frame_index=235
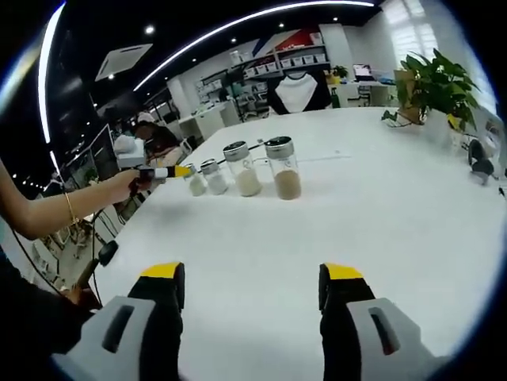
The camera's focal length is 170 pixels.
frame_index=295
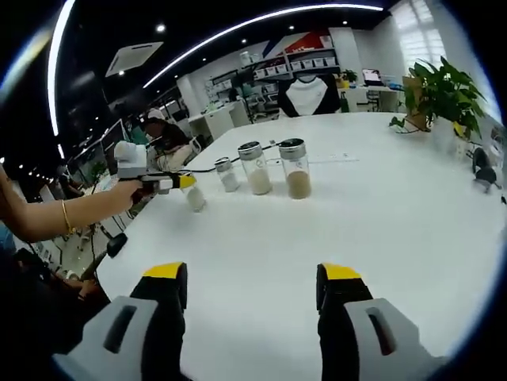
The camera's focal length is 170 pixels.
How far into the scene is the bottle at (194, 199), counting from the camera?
40.8 cm

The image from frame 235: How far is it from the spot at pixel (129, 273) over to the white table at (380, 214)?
56.3 cm

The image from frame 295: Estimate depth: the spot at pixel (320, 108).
91.0 cm

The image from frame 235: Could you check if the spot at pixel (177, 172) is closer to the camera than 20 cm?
no

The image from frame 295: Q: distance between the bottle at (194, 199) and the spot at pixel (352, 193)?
37.7 cm

